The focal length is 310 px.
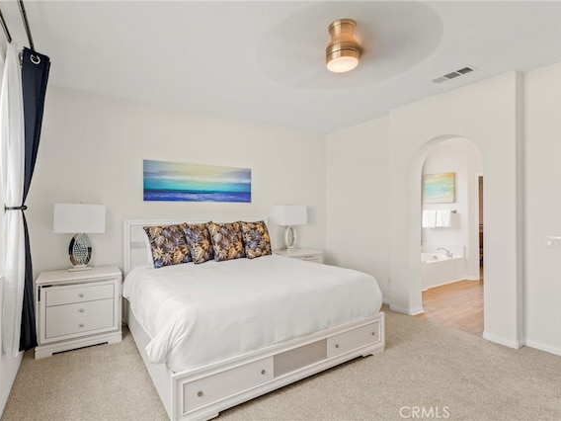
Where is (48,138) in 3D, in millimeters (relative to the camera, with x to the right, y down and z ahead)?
(-2361, -730, 3107)

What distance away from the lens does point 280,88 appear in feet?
10.8

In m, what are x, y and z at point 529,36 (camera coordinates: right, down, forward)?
(1.84, -1.29, 2.38)

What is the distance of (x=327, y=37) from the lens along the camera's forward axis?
90.9 inches

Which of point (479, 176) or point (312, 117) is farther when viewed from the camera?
point (479, 176)

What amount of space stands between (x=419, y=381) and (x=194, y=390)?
1.64m

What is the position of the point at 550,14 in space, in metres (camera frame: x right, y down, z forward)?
(1.78, -1.29, 2.13)

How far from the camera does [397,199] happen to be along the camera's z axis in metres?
4.05

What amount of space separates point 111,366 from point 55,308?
74cm

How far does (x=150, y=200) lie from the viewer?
367cm

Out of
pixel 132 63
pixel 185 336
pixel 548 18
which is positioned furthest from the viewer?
pixel 132 63

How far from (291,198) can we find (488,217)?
2.57 m

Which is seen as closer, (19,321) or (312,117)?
(19,321)

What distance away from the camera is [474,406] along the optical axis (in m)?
2.08

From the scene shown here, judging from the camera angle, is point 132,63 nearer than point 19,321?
No

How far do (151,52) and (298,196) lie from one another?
9.82 ft

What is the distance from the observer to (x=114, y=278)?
296 cm

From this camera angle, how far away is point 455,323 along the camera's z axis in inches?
142

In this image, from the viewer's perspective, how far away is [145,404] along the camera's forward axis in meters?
2.03

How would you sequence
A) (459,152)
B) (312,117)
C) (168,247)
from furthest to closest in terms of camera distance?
1. (459,152)
2. (312,117)
3. (168,247)

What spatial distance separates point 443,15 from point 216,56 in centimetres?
168

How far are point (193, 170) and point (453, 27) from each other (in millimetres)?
3000

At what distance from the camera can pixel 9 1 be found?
6.19ft
